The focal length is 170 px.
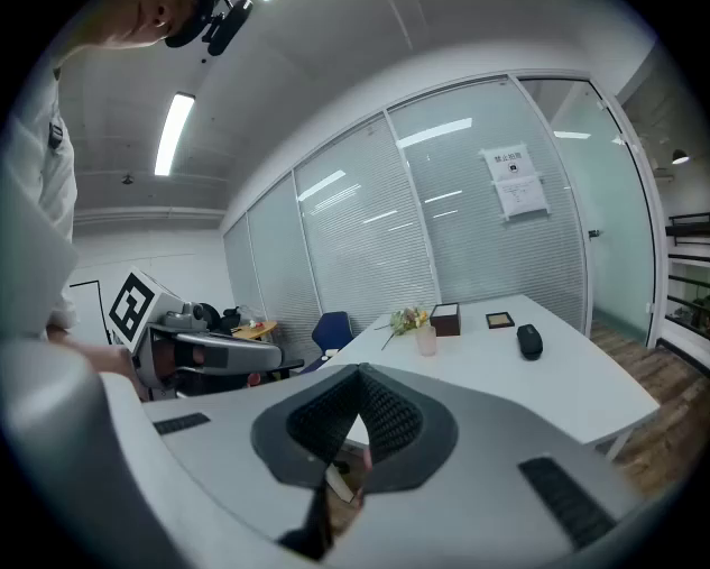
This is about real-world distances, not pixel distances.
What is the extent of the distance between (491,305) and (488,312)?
0.104 metres

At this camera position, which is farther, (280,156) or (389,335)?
(280,156)

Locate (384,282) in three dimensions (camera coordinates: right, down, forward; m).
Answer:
(0.221, -0.017, 1.273)

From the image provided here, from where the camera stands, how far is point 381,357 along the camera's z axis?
0.657 metres

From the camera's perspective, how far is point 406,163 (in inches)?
40.64

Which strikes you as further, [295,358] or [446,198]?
[295,358]

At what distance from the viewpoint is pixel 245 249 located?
2.242 metres

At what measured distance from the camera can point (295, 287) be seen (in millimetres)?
1783

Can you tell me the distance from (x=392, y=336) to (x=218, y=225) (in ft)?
11.785

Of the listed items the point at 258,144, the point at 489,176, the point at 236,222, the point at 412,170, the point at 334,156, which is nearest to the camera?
the point at 489,176

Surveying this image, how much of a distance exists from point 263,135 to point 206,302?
2732 millimetres

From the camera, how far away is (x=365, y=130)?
112.2 centimetres

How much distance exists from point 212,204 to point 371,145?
309.5cm

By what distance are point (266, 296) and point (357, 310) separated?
1.382 metres

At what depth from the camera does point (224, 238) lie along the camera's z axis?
8.585 ft

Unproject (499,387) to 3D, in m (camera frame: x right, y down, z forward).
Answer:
(0.357, 0.259, 0.306)

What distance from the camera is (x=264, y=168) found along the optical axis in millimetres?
1776

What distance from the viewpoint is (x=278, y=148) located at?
1606 millimetres

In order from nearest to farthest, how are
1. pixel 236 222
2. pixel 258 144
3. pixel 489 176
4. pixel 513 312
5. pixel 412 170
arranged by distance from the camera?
1. pixel 513 312
2. pixel 489 176
3. pixel 412 170
4. pixel 258 144
5. pixel 236 222

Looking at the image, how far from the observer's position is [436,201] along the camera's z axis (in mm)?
997

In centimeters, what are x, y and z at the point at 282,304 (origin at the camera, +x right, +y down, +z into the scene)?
(-88.0, 24.5, 196.1)

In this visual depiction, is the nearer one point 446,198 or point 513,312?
point 513,312

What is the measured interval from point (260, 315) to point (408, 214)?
90.97 inches
